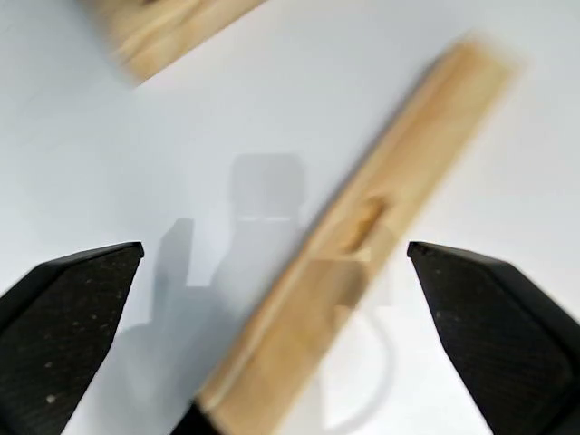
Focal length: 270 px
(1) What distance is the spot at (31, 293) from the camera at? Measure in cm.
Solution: roughly 5.9 centimeters
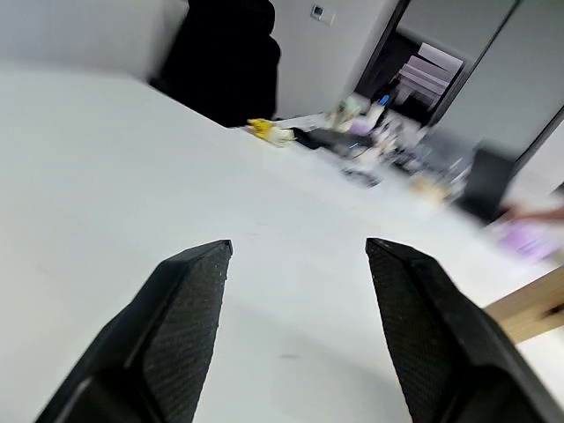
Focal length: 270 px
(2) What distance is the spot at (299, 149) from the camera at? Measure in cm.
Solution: roughly 68.7 centimeters
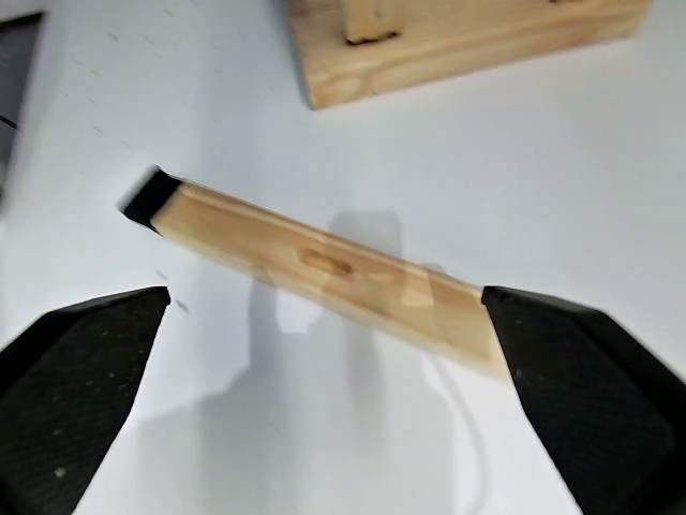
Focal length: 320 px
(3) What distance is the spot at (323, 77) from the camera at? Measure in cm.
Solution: roughly 20.5 centimeters
